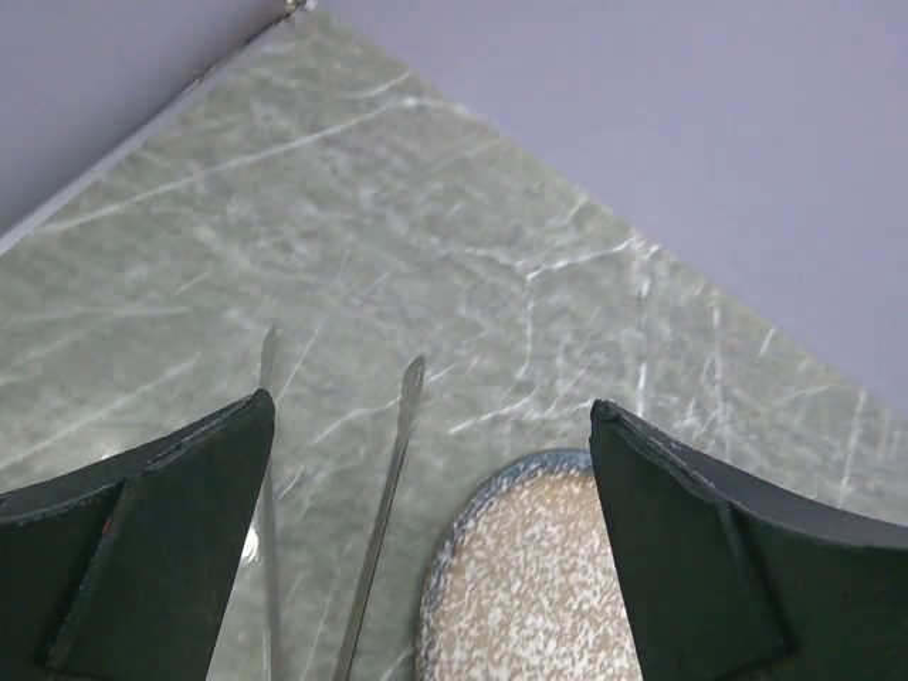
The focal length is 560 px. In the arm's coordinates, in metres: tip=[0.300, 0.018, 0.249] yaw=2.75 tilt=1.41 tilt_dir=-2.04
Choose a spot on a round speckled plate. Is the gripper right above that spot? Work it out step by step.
Round speckled plate: at (521, 595)
Spot straight below the gripper: (276, 544)
Offset right in the image: about 0.166 m
Offset up in the image: about -0.022 m
Image right, in the arm's axes = (cos(yaw), sin(yaw)) = (cos(2.75), sin(2.75)) = (-0.924, 0.382)
Image up, in the arm's axes = (-sin(yaw), cos(yaw)) = (-0.382, -0.924)
Move = offset right * image right + offset up * image up = 0.166 * (-0.924, 0.382) + (-0.022) * (-0.382, -0.924) = (-0.145, 0.084) m
New position = tip + move = (0.300, 0.018) + (-0.145, 0.084) = (0.155, 0.102) m
Distance to move = sqrt((-0.145)^2 + 0.084^2) = 0.168 m
Lined up (within 0.02 m)? 0.168 >= 0.02, so no
